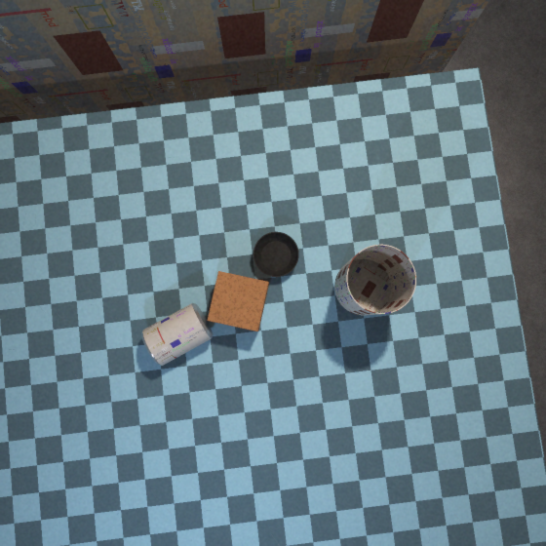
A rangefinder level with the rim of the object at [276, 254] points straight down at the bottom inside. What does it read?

0.024 m.

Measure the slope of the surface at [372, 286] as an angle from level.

0°.

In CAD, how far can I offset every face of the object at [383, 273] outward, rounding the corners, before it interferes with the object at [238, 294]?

0.125 m.

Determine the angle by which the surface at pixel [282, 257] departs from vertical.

90°.

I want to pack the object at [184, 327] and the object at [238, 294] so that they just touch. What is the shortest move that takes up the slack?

0.007 m.

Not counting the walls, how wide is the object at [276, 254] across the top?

0.082 m.

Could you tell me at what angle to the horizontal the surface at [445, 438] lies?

0°.

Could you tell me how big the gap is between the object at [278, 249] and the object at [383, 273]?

0.079 m.

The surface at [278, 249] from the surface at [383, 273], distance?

0.207 m.

